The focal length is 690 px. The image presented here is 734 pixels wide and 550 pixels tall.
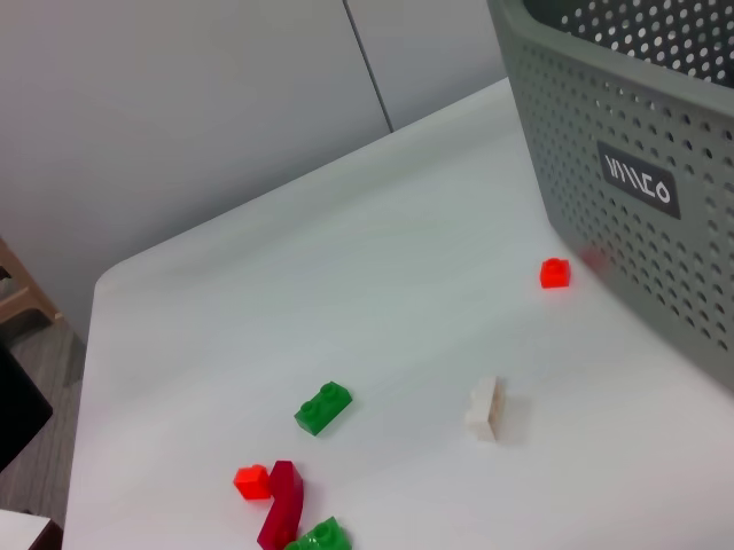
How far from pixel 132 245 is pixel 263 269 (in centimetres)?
20.3

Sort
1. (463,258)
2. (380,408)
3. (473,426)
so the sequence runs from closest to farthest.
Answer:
1. (473,426)
2. (380,408)
3. (463,258)

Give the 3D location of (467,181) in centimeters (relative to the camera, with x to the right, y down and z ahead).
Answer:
(7.5, -7.8, 55.7)

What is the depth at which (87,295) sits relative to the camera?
2.337 feet

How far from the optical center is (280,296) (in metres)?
0.52

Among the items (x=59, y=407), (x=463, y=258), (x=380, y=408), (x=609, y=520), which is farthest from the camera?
(x=59, y=407)

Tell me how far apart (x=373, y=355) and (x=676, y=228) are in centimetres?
20.3

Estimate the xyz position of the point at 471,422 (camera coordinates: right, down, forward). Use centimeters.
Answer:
(4.8, 7.1, 34.1)

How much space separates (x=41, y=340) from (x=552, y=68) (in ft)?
7.59

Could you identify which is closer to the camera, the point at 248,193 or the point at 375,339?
the point at 375,339

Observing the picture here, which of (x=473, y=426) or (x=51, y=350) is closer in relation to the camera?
(x=473, y=426)

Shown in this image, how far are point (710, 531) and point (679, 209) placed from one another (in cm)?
12.6

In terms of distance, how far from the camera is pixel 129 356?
1.752 feet

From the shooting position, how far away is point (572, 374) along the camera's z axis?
1.179 feet

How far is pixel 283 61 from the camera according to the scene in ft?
2.12

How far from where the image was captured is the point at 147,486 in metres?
0.41

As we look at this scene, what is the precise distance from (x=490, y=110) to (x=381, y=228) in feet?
0.60

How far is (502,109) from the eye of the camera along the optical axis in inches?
25.13

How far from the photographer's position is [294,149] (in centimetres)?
69.2

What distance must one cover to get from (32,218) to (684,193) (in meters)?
0.59

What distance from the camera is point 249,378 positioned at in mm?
457

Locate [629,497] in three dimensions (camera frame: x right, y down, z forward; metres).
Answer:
(0.107, 0.092, 0.295)
